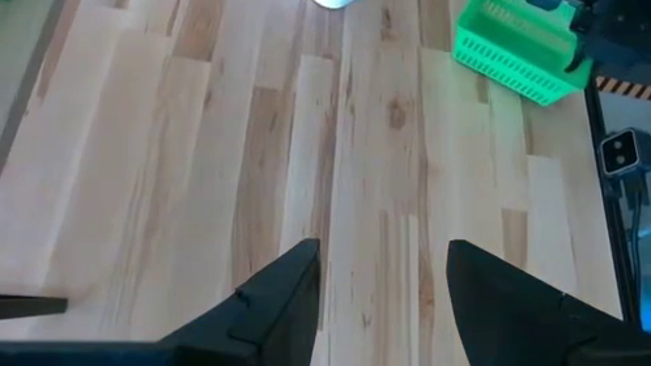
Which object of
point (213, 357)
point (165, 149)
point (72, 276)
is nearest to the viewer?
point (213, 357)

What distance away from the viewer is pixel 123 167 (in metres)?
0.39

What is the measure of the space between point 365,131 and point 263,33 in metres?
0.16

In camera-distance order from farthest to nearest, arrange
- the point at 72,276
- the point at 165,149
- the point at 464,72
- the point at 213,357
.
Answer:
the point at 464,72
the point at 165,149
the point at 72,276
the point at 213,357

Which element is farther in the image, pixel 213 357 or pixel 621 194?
pixel 621 194

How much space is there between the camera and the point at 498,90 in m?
0.50

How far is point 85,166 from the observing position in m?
0.38

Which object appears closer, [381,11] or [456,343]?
[456,343]

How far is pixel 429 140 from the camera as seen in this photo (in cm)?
45.7

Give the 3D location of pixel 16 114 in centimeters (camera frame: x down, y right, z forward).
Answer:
(-3.8, -17.1, 24.4)

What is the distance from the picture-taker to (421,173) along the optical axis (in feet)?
1.45

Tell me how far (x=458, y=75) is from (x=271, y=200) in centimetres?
27.3

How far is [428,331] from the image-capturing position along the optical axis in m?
0.38

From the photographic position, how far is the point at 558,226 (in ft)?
1.47

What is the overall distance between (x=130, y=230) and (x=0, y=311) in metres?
0.12

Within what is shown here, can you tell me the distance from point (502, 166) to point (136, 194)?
1.227ft

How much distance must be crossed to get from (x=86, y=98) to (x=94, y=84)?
0.02 meters

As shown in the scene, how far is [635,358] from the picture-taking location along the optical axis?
45 millimetres

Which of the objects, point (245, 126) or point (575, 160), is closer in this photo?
point (245, 126)

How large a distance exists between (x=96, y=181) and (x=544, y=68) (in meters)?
0.46

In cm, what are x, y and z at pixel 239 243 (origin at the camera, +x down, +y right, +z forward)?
(5.4, -7.5, 38.2)

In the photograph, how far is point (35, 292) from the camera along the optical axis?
34.1 cm

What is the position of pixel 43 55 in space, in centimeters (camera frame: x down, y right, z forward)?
(-7.6, -16.7, 26.2)
